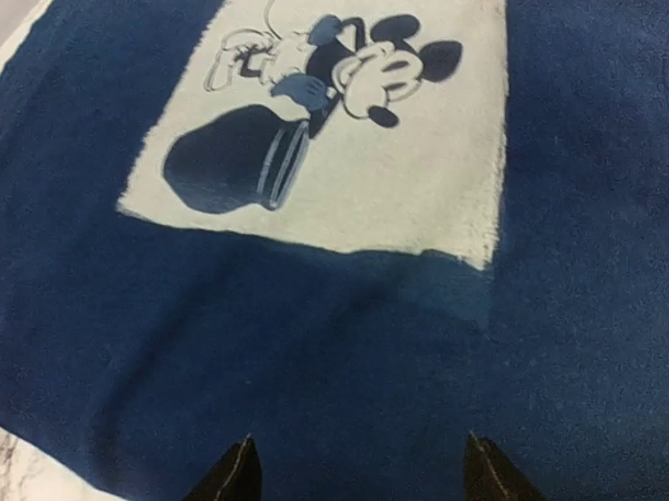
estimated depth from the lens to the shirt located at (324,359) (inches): 5.9
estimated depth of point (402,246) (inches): 6.2
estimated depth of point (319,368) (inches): 5.9
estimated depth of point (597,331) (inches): 5.1
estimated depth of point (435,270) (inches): 6.0
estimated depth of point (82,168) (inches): 8.6
